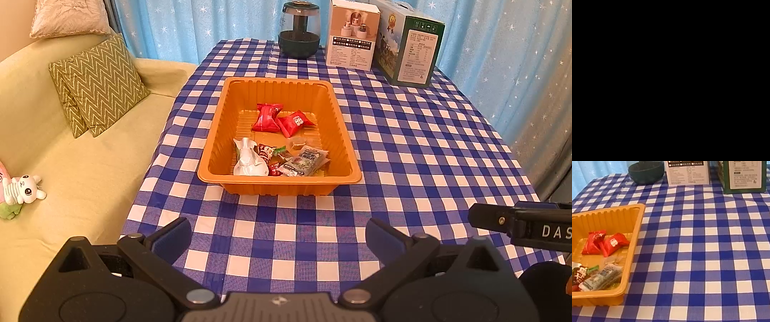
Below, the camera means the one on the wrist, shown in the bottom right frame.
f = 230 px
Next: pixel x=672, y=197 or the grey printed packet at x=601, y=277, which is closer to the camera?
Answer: The grey printed packet at x=601, y=277.
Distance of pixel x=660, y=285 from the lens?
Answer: Roughly 16.3 inches from the viewpoint.
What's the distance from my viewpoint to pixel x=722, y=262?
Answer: 17.4 inches.
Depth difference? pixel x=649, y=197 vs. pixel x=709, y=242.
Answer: My estimate is 8.2 inches.
